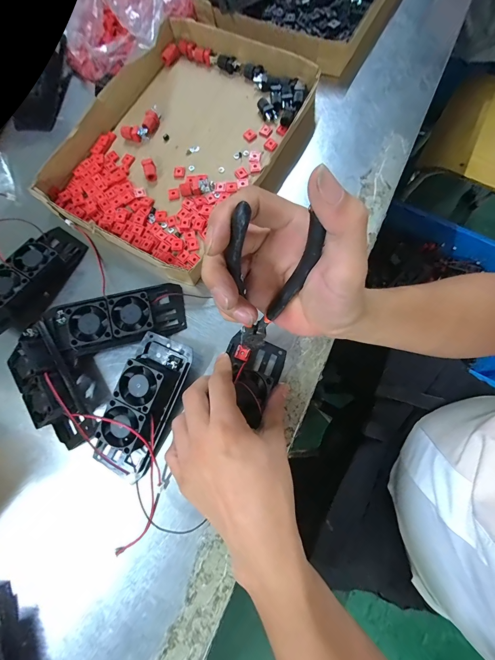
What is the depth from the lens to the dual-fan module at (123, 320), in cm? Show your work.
Edge pixels: (50, 335), (185, 305)
Physical size across the view ~ 14.5 cm
Size in pixels = sqrt((185 - 50)**2 + (335 - 305)**2) = 138 px
Focal length ~ 290 px
Depth = focal length * physical size / size in pixels = 290 * 14.5 / 138 = 30.5 cm
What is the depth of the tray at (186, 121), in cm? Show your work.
Edge pixels: (274, 46), (117, 246)
Physical size across the view ~ 31.7 cm
Size in pixels = sqrt((274 - 117)**2 + (246 - 46)**2) = 254 px
Depth = focal length * physical size / size in pixels = 290 * 31.7 / 254 = 36.2 cm
